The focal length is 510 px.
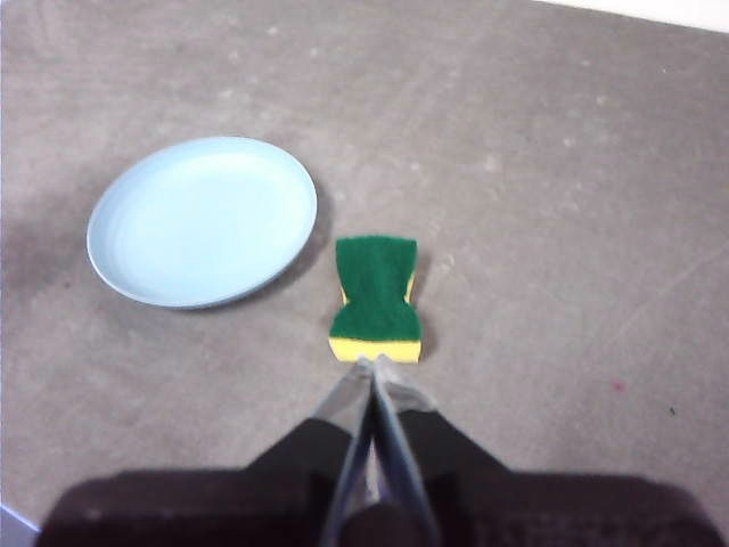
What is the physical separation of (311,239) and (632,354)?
27.8 centimetres

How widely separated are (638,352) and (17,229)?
55.1cm

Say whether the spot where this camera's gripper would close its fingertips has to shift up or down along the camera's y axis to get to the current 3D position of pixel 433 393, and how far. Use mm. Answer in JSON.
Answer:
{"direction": "down", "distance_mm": 63}

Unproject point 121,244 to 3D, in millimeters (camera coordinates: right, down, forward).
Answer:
(-224, -24, 458)

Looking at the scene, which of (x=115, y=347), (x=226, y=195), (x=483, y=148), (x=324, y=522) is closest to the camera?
(x=324, y=522)

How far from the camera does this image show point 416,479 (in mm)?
79

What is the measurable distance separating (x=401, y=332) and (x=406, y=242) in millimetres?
82

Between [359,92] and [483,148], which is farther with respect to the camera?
[359,92]

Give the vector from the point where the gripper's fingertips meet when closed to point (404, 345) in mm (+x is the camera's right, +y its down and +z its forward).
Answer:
(23, 27, 235)

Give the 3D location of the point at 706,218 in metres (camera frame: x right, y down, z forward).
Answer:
(0.298, -0.048, 0.461)

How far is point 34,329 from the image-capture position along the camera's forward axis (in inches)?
16.48

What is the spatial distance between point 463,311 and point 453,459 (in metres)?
0.34

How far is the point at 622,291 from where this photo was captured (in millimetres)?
419

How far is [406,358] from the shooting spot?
1.255 ft

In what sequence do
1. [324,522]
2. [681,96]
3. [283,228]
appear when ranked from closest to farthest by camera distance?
[324,522], [283,228], [681,96]

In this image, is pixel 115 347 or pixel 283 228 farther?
pixel 283 228

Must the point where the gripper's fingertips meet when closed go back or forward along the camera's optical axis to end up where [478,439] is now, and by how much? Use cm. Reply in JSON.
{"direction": "forward", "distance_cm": 22.0}

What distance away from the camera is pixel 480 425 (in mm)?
359

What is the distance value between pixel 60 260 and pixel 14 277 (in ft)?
0.13

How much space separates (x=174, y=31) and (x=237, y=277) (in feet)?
1.44

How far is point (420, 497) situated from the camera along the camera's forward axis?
0.08 meters

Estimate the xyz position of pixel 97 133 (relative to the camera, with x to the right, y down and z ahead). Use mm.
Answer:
(-302, -151, 565)

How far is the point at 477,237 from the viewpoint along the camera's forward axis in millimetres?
459

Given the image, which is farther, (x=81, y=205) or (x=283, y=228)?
(x=81, y=205)

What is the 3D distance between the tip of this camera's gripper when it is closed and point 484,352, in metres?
0.27

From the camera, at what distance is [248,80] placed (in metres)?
0.61

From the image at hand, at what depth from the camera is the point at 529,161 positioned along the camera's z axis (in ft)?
1.69
